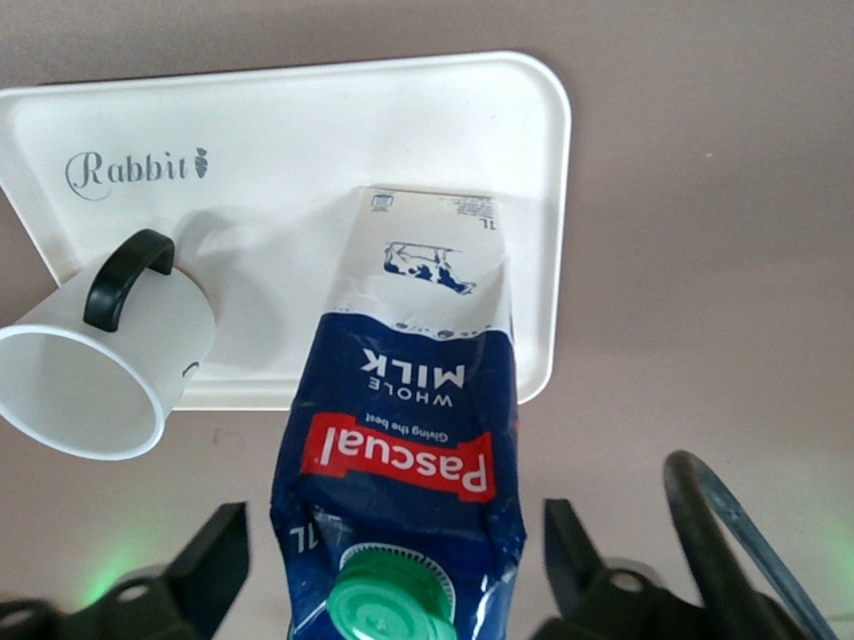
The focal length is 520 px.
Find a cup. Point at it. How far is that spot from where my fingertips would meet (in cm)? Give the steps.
Where the fingertips would meet: pixel (396, 509), depth ≈ 16.4 cm
Cup: pixel (108, 375), depth ≈ 28.4 cm
Ahead = object depth - fingertip depth = 28.4 - 16.4 = 12.0 cm
Right of the fingertips ≈ -16.7 cm
Down from the fingertips ≈ -3.0 cm
Straight-line distance = √(ahead² + right² + down²) = √(12.0² + (-16.7)² + (-3.0)²) = 20.8 cm
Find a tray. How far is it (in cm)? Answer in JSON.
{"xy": [267, 147], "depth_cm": 26.5}
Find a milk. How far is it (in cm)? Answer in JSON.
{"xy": [412, 399], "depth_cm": 16.3}
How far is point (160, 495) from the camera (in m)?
0.457
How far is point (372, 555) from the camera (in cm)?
13.0
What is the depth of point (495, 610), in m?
0.134
